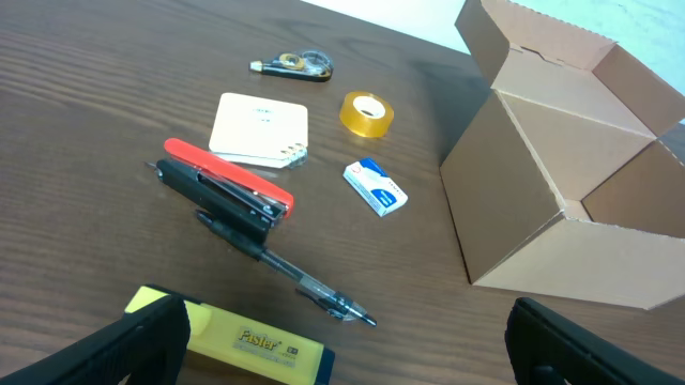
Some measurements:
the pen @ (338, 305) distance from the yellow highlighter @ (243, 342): 0.06 m
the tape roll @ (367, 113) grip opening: 0.05 m
